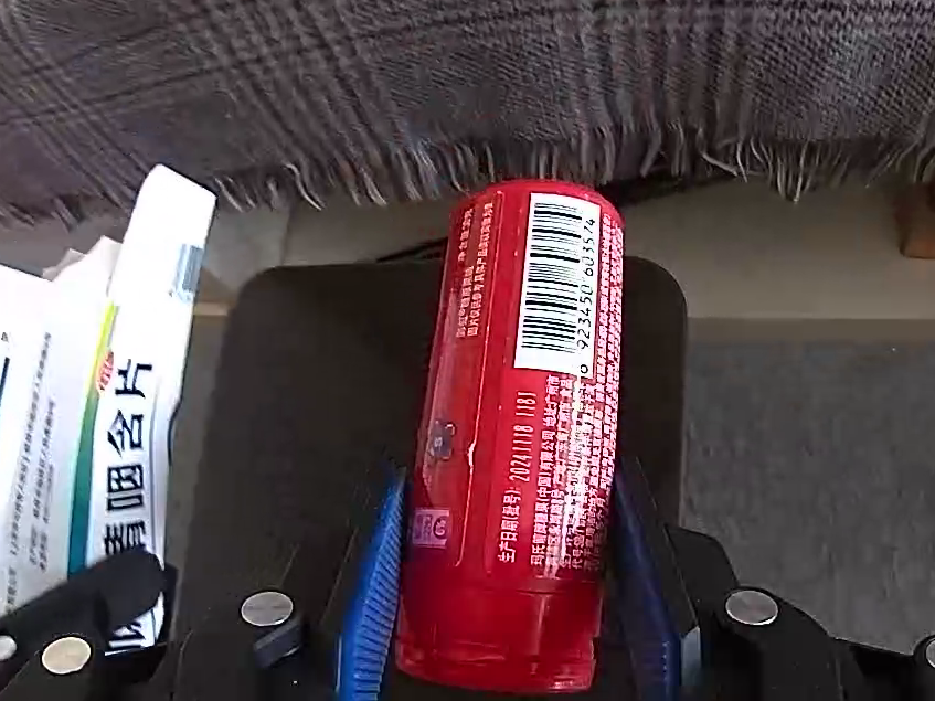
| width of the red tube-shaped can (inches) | 1.3 |
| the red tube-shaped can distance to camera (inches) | 4.3 |
